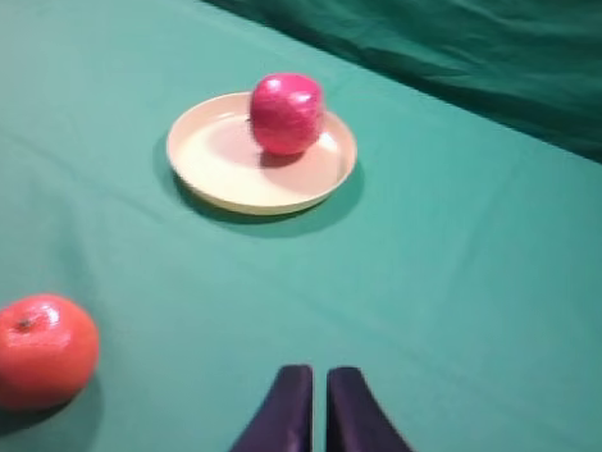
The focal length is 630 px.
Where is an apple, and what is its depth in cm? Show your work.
Pixel: (286, 113)
Edge pixels: (249, 119), (324, 119)
Apparent span = 324 - 249 = 75 px
Actual span: about 7.2 cm
Distance from the camera = focal length * actual span / apparent span = 630 * 7.2 / 75 = 60.5 cm
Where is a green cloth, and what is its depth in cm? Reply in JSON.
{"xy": [521, 270], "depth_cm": 57.2}
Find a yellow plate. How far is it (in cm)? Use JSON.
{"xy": [220, 168], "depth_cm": 62.4}
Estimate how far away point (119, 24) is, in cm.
81.1
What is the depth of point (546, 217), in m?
0.63
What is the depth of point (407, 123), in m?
0.72
